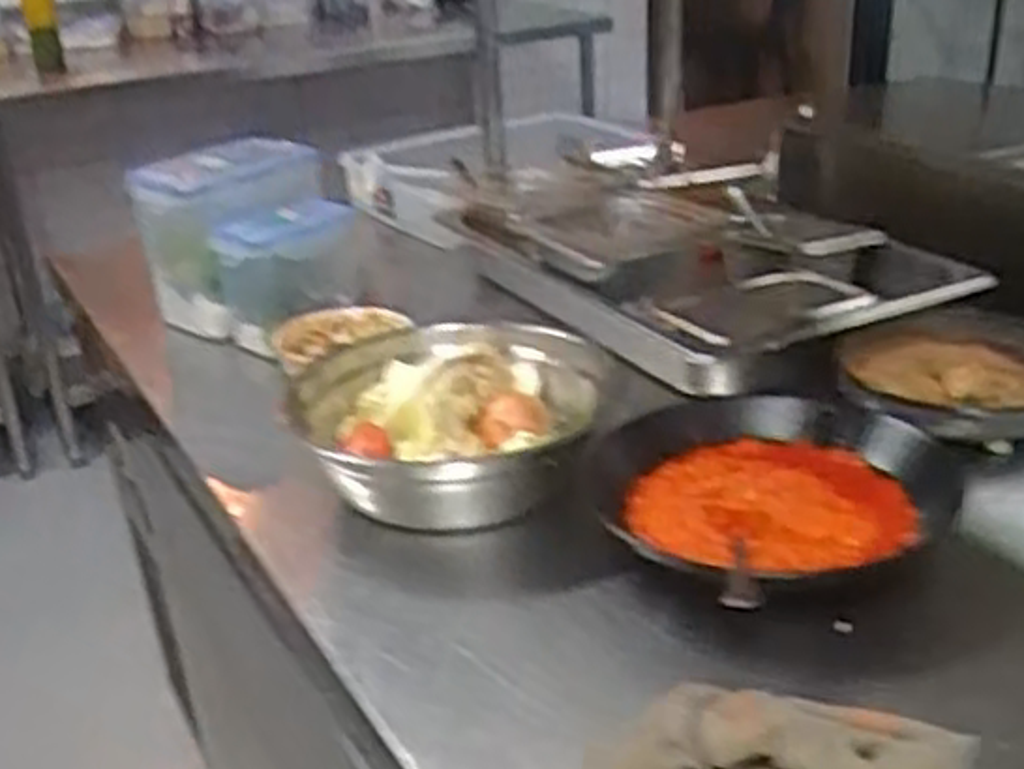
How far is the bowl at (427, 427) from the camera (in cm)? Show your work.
Opposite edges: (285, 404), (604, 394)
Actual size ≈ 24.7 cm
Apparent size = √((604 − 285)² + (404 − 394)²) = 319 px
Focal length ≈ 1210 px
Distance from the camera = focal length × actual size ÷ apparent size = 1210 × 24.7 ÷ 319 = 93.7 cm
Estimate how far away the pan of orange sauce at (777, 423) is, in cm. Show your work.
Opposite edges: (582, 483), (965, 483)
Actual size ≈ 26.0 cm
Apparent size = 965 − 582 = 383 px
Distance from the camera = focal length × actual size ÷ apparent size = 1210 × 26.0 ÷ 383 = 82.1 cm
